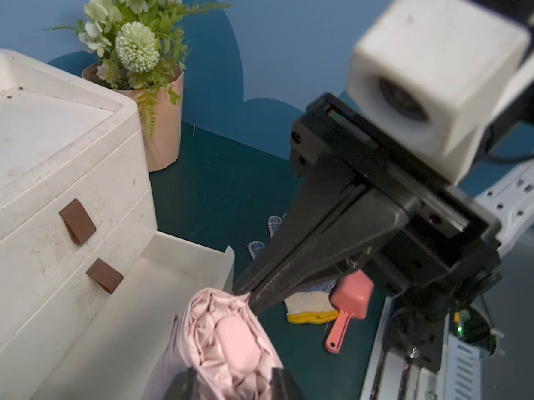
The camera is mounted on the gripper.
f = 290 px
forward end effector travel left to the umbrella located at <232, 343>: 0.7 cm
